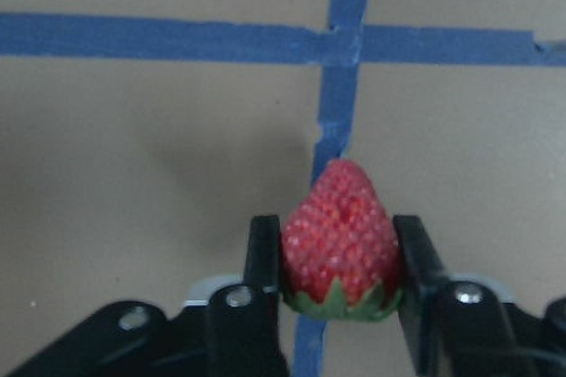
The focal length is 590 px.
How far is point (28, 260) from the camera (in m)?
0.15
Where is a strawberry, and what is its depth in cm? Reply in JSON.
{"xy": [341, 259], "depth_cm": 13.5}
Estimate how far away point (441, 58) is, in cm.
15.6
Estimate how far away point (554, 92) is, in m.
0.17
